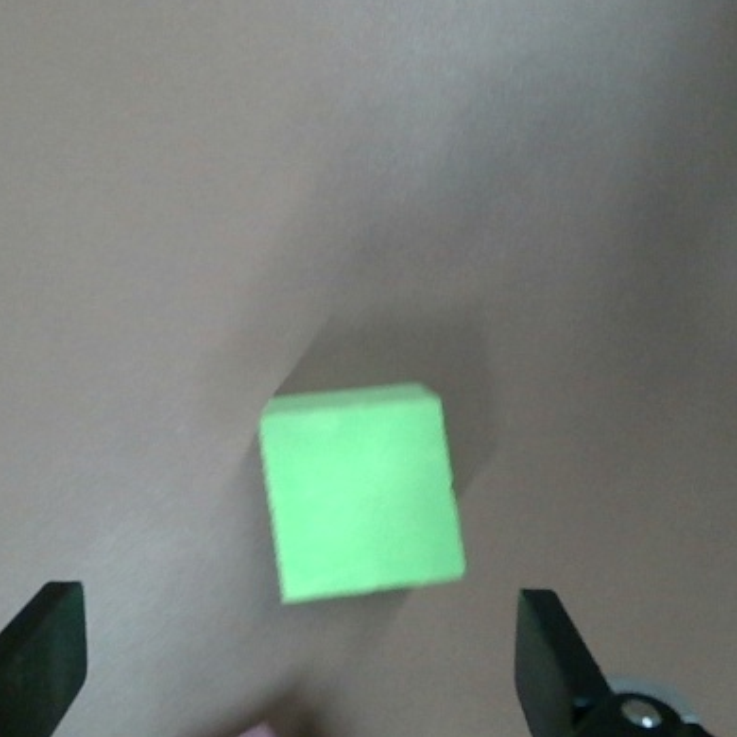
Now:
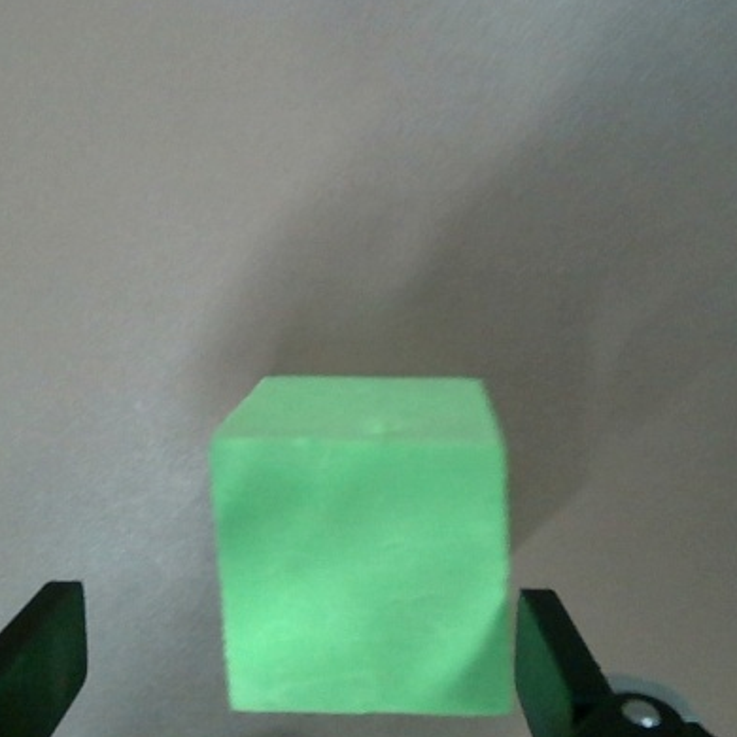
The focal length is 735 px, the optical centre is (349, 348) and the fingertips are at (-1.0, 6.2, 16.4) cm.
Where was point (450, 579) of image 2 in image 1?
[418, 490]
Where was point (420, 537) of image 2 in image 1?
[397, 464]
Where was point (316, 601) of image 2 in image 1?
[336, 514]
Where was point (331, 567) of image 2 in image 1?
[343, 491]
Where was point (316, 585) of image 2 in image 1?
[335, 504]
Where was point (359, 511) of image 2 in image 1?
[357, 452]
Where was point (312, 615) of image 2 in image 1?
[333, 523]
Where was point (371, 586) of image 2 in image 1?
[370, 500]
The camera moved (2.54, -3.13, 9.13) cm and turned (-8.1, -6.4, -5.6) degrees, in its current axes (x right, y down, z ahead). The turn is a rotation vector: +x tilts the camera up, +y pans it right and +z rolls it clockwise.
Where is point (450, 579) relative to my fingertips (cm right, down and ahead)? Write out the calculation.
Same point in image 1: (418, 490)
Lens distortion: small
Corrected for the turn = (418, 490) rotated by (8.1, 6.4, 5.6) degrees = (491, 396)
Shift in y = 396 - 579 = -183 px
Pixels from centre = 396 - 348 = 48 px
Depth = (focal length × move down - pixels from centre × move ahead) / shift = (735 × (-3.13) - 48 × 9.13) / (-183) = (-2300.55 - 438.24) / (-183) = -2738.79 / (-183) = 15.0 cm
Right of the camera = (x - centre x) × depth / focal length = (450 - 349) × 15.0 / 735 = 2.1 cm
Down from the camera = (y - centre y) × depth / focal length = (579 - 348) × 15.0 / 735 = 4.7 cm
Offset = (right, down, depth) - fingertips = (2.1, 4.7, 15.0) - (-1.0, 6.2, 16.4) = (3.1, -1.5, -1.4) cm
Would closing now pinch that exact spot? maybe
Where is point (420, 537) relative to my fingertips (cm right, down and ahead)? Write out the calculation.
Same point in image 1: (397, 464)
Lens distortion: small
Corrected for the turn = (397, 464) rotated by (8.1, 6.4, 5.6) degrees = (473, 368)
Shift in y = 368 - 537 = -169 px
Pixels from centre = 368 - 348 = 20 px
Depth = (focal length × move down - pixels from centre × move ahead) / shift = (735 × (-3.13) - 20 × 9.13) / (-169) = (-2300.55 - 182.6) / (-169) = -2483.15 / (-169) = 14.7 cm
Right of the camera = (x - centre x) × depth / focal length = (420 - 349) × 14.7 / 735 = 1.4 cm
Down from the camera = (y - centre y) × depth / focal length = (537 - 348) × 14.7 / 735 = 3.8 cm
Offset = (right, down, depth) - fingertips = (1.4, 3.8, 14.7) - (-1.0, 6.2, 16.4) = (2.4, -2.4, -1.7) cm
Would closing now pinch that exact spot? no
